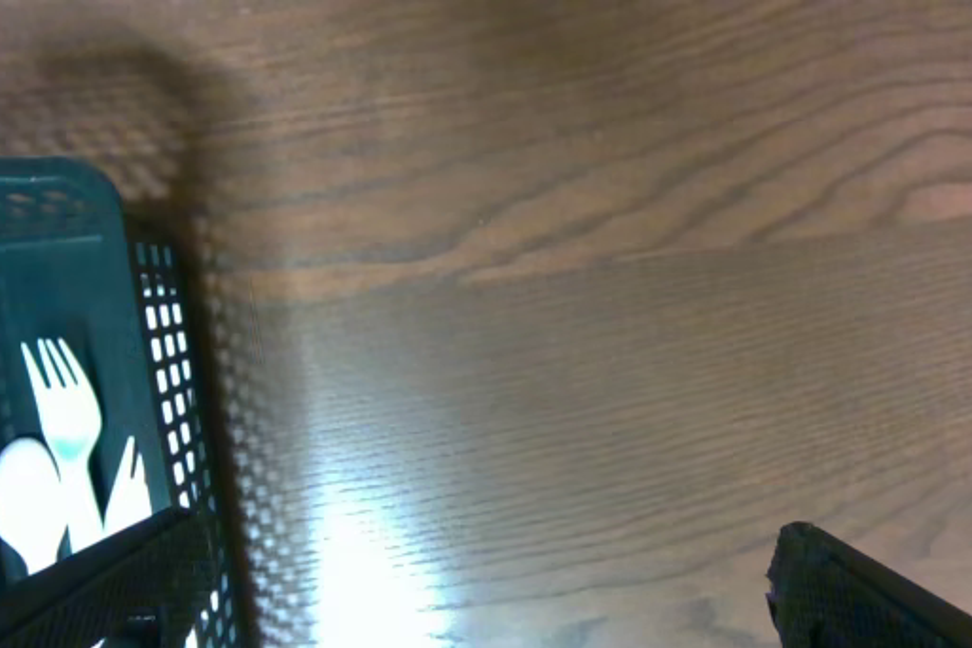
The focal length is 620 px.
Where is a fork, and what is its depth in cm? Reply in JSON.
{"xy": [67, 406], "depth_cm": 27.4}
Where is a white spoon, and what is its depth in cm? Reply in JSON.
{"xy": [25, 503], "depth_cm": 27.1}
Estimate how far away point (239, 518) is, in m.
0.30
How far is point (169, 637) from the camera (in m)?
0.09
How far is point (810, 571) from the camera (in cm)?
8.4
